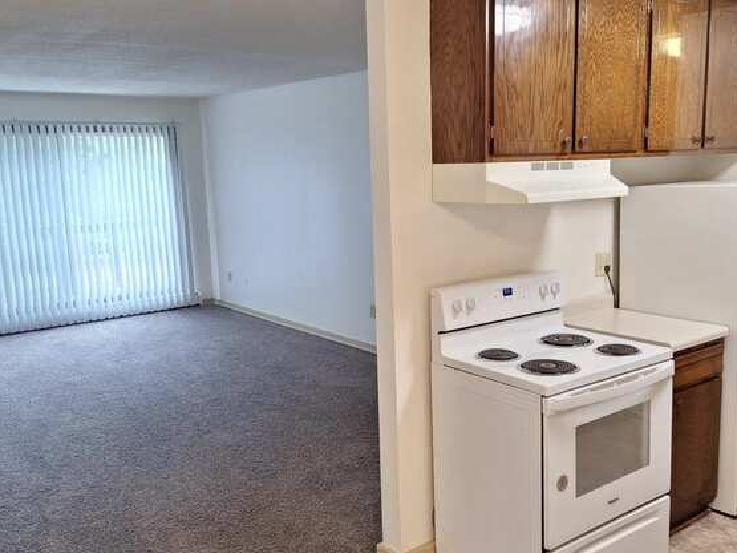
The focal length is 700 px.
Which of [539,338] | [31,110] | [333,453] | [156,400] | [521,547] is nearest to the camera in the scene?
[521,547]

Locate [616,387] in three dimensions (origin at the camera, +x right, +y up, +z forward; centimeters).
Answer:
(87, -39, 241)

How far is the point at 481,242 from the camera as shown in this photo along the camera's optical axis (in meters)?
2.84

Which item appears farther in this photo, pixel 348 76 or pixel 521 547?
pixel 348 76

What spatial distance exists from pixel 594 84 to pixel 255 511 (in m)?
2.41

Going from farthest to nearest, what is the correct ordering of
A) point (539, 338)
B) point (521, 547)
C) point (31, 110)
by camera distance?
1. point (31, 110)
2. point (539, 338)
3. point (521, 547)

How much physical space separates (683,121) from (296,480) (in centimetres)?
255

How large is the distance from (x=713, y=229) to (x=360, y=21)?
83.8 inches

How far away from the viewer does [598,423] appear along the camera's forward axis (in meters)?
2.45

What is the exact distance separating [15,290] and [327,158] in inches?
136

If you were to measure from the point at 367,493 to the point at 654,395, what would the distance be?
151 cm

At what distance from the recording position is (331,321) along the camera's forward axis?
252 inches

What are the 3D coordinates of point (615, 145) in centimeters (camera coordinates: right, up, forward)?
(101, 53, 282)

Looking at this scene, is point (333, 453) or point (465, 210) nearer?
point (465, 210)

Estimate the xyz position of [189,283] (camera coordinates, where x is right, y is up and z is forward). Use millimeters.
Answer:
(-2055, -84, 8060)

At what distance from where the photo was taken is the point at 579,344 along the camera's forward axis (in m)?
2.73

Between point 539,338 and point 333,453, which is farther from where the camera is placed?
point 333,453

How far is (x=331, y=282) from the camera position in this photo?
248 inches

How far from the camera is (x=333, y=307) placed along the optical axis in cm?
632

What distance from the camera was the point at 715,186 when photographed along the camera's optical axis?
297 centimetres

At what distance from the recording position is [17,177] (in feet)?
22.6

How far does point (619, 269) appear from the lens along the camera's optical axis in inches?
135

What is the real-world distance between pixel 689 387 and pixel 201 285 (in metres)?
6.29
